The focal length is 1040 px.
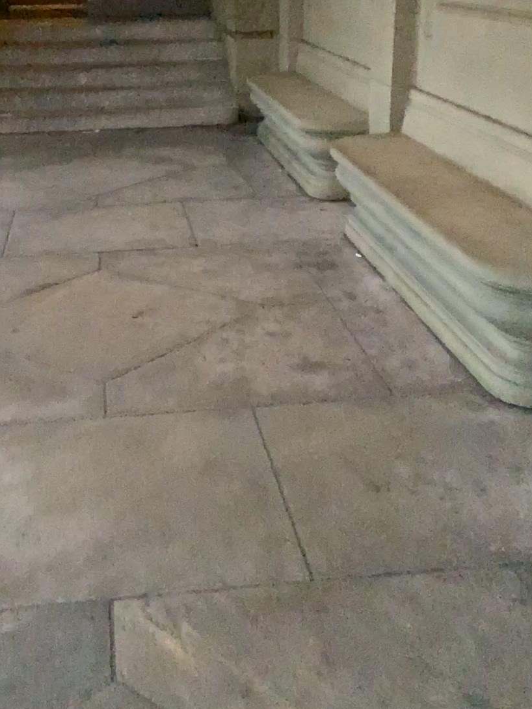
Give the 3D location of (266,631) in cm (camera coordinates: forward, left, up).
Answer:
(239, 0, -62)

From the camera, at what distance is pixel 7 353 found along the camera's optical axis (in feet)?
12.8

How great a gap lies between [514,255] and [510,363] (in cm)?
35

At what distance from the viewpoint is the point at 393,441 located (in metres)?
3.25

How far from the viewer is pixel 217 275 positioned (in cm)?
475

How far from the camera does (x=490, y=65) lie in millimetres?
4381

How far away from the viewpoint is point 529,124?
13.1ft

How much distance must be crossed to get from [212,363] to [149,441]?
65 centimetres

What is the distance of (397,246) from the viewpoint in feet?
14.5

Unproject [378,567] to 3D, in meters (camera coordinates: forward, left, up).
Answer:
(2.62, -0.27, -0.52)

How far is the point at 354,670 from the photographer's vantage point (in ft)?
7.44

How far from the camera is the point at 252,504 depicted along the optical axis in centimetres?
289

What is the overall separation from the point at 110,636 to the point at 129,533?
42 centimetres

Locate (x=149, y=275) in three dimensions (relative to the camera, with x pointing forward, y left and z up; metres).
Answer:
(4.75, 0.54, 0.36)

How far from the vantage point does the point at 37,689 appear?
7.20ft
